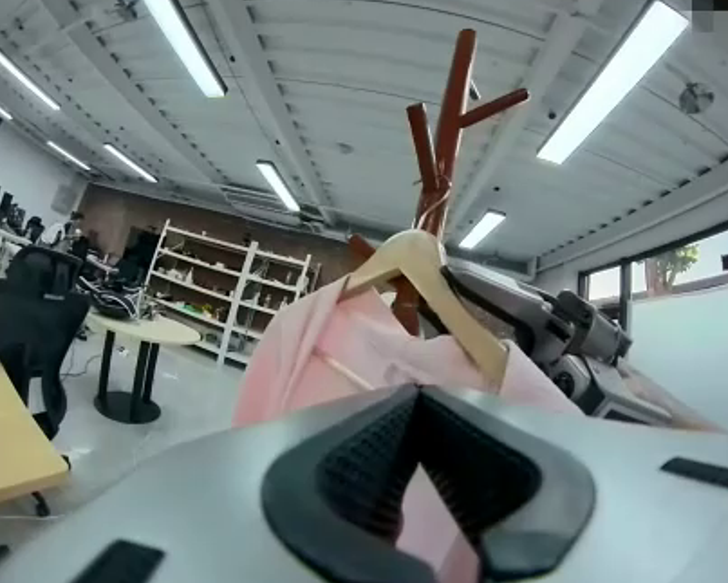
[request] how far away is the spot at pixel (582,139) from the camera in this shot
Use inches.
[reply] 45.3 in from the camera.
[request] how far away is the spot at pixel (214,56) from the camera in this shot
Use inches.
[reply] 66.4 in from the camera.
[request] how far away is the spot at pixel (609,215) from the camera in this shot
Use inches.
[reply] 90.4 in from the camera.
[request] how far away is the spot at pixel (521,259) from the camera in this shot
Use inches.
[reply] 158.2 in from the camera.
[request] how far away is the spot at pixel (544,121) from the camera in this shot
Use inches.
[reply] 58.9 in from the camera.
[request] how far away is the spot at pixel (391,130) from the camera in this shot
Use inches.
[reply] 87.1 in from the camera.
